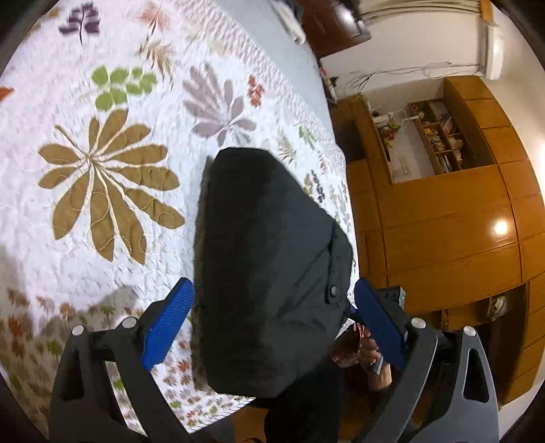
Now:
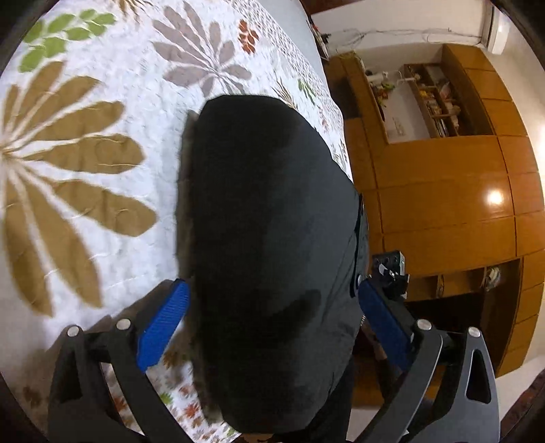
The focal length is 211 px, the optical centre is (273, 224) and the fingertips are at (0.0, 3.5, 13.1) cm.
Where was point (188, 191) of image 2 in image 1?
[204, 210]
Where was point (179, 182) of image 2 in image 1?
[199, 203]
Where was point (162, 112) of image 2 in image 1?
[190, 156]
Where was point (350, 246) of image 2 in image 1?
[320, 259]
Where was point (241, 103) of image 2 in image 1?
[243, 154]
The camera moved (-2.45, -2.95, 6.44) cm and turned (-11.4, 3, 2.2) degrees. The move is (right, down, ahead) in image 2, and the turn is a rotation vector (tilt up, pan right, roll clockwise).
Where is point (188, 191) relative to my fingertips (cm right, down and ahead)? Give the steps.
Match in image 1: (204, 210)
Lens distortion: too large to triangulate
Depth by eye ~ 12.8 cm
Right of the camera ~ -5.5 cm
Down from the camera ~ -2.2 cm
From the fingertips = (right, down, depth) - fingertips = (-5.5, -2.2, 12.8) - (0.0, 3.5, 13.1) = (-5.5, -5.7, -0.3) cm
Between the fingers? no
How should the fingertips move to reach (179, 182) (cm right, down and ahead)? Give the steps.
Match in image 1: (199, 203)
Lens distortion: small
Corrected for the turn = (199, 203) rotated by (11.4, -3, -2.2) degrees = (181, 162)
Disparity in y = 162 - 182 = -20 px
Pixels from centre = 162 - 224 = -62 px
Depth = (focal length * move down - pixels from centre * move ahead) / disparity = (211 * (-2.95) - (-62) * 6.44) / (-20) = (-622.45 - (-399.28)) / (-20) = -223.17 / (-20) = 11.2 cm
Right of the camera ~ -5.4 cm
Down from the camera ~ -2.4 cm
From the fingertips = (right, down, depth) - fingertips = (-5.4, -2.4, 11.2) - (0.0, 3.5, 13.1) = (-5.4, -5.9, -1.9) cm
Between the fingers? no
